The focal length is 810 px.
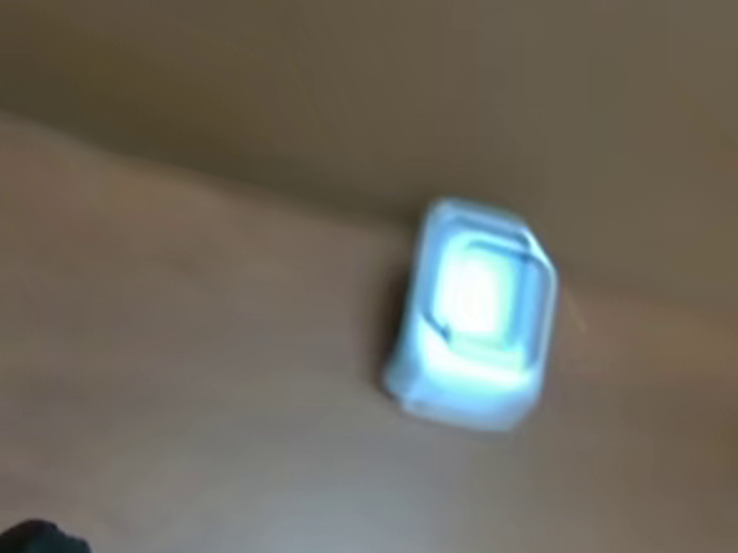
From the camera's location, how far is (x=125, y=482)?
1.661 feet

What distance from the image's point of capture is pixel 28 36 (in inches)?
21.47

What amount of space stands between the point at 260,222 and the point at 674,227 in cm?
32.9

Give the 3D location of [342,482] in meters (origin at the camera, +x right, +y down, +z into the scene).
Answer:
(-0.016, 0.138, 0.545)

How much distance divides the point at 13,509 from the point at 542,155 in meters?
0.411

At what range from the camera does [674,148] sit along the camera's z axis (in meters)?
0.559

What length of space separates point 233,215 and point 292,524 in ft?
0.757

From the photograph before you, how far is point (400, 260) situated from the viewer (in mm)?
643

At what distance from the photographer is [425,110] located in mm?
559

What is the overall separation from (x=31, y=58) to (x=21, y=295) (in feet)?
0.526

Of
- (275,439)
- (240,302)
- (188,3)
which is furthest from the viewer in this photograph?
(240,302)

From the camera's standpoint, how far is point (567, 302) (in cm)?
67.4

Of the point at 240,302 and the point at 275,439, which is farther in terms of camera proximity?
the point at 240,302

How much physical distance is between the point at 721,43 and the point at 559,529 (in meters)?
0.349

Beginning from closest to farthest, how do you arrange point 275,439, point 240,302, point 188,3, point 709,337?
1. point 188,3
2. point 275,439
3. point 240,302
4. point 709,337

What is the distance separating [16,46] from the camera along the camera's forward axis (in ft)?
1.816

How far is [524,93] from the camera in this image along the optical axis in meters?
0.531

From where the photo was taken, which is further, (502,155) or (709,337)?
(709,337)

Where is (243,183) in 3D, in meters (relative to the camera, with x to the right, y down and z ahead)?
(-0.095, -0.071, 0.632)

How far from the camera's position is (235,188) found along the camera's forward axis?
62.8 centimetres

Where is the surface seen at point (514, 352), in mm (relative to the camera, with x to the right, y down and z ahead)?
(102, 53, 555)

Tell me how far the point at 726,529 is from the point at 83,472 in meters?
0.476

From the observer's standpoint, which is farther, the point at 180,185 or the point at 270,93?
the point at 180,185
